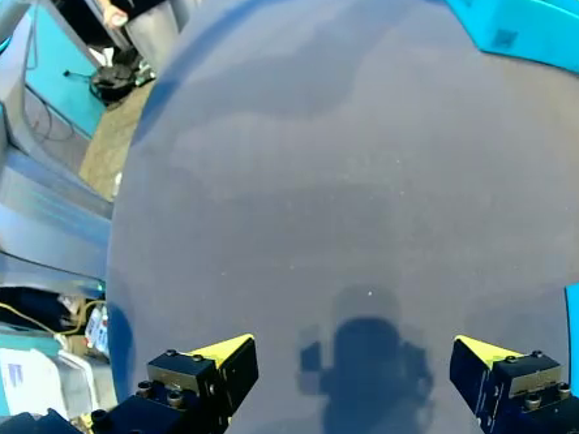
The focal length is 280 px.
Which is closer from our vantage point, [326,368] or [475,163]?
[326,368]

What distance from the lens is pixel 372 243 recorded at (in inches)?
10.87

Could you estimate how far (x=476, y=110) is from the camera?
29.5 cm

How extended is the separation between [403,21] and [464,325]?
20.39 inches

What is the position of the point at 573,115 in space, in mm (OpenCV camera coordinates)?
(451, -195, 248)

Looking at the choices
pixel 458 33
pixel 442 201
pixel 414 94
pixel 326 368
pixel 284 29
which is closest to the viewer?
pixel 326 368

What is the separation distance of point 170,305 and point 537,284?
0.447m

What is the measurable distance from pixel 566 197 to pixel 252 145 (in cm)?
43.3

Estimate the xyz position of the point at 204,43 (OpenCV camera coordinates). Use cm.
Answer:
(-21.5, -38.5, 50.9)

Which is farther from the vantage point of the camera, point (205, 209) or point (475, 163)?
point (205, 209)

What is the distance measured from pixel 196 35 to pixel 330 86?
431 millimetres

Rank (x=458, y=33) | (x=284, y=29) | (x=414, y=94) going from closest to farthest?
(x=414, y=94) < (x=458, y=33) < (x=284, y=29)

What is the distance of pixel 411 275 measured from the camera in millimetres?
254

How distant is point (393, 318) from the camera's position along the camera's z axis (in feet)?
0.805

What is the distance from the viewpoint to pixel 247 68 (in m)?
0.427

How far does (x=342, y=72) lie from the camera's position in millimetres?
369

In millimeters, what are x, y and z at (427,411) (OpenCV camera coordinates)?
(130, 200, 202)

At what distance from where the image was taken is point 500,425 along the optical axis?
0.154 feet

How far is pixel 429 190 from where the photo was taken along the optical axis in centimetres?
27.7

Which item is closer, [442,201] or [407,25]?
[442,201]

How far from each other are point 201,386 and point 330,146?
0.993ft

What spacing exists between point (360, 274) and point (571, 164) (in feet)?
1.158

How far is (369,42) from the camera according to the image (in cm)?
38.3
